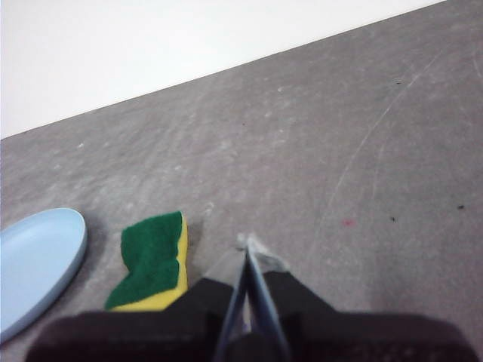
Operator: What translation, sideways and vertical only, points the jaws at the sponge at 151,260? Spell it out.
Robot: Left by eighty-six millimetres, then down by one hundred six millimetres
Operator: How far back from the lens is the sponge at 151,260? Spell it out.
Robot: Three hundred seven millimetres
